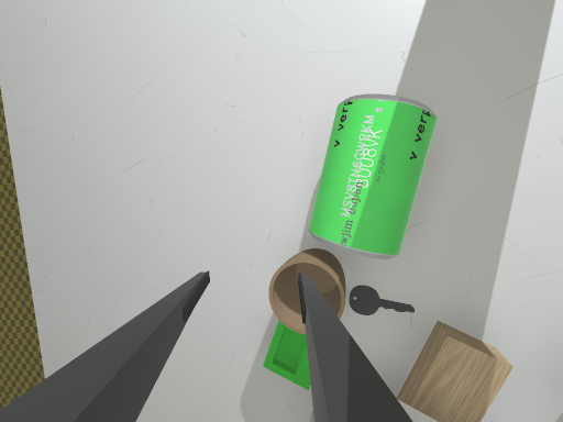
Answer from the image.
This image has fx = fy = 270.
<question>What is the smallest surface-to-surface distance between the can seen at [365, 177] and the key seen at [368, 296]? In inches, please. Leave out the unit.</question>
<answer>1.7</answer>
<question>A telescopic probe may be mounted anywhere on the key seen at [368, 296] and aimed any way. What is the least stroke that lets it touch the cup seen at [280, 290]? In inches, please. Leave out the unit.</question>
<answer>0.5</answer>
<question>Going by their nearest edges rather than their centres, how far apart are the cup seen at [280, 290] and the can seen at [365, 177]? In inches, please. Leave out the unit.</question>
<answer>0.5</answer>
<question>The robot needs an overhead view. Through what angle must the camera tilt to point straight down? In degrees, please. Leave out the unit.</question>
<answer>16</answer>
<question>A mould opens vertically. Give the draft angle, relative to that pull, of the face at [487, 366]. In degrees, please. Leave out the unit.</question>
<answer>90</answer>
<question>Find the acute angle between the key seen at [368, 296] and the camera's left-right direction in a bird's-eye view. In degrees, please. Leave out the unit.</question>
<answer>6</answer>
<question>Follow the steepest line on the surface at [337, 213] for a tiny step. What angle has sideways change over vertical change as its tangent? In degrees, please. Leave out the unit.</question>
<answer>65</answer>
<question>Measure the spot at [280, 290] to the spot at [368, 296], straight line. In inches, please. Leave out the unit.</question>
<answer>3.4</answer>
